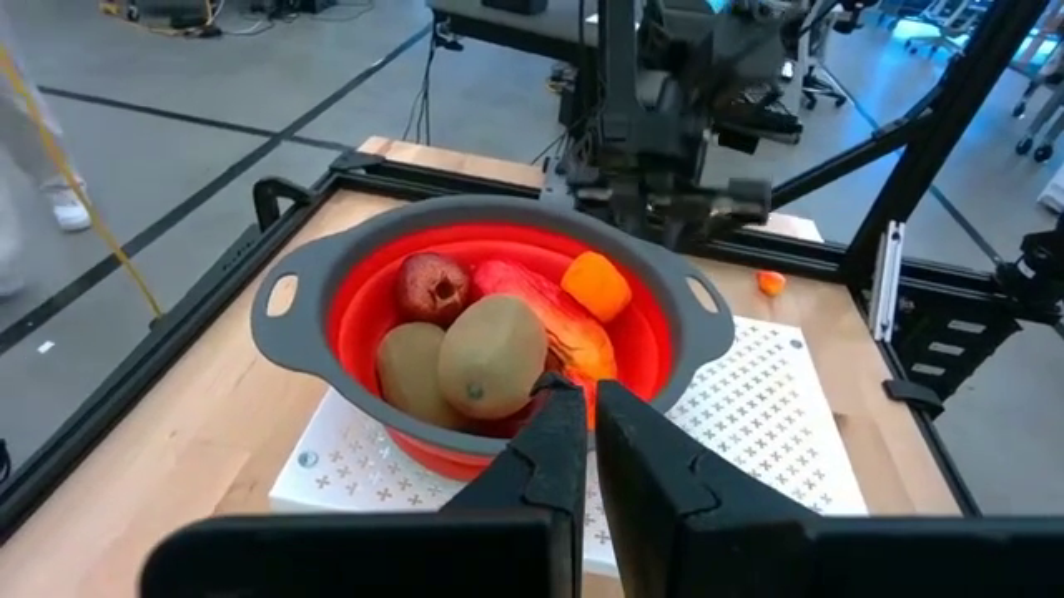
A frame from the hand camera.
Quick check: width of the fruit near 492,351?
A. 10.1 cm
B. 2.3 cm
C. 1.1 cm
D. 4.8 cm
D.
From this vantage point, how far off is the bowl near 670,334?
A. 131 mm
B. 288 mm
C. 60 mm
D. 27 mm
B.
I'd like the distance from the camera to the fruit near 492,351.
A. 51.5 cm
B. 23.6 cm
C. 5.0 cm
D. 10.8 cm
B.
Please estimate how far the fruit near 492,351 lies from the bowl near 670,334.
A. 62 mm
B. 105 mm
B.
